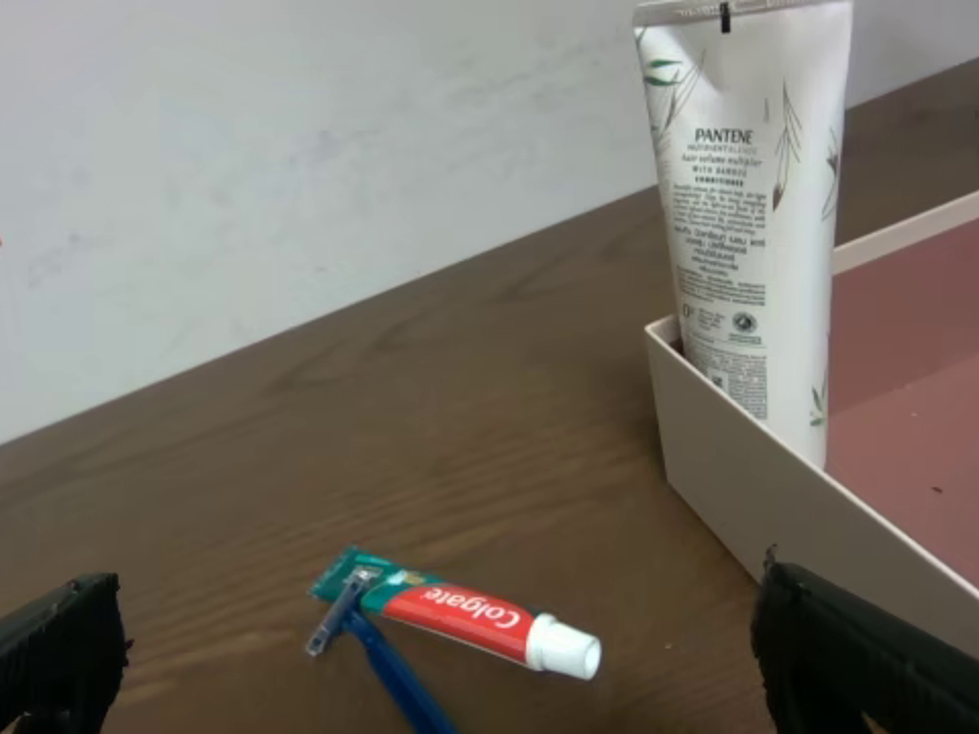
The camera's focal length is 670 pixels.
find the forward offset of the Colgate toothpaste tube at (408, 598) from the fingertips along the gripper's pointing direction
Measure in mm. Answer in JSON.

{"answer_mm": 148}

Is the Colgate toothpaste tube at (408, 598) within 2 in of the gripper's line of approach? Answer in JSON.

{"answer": false}

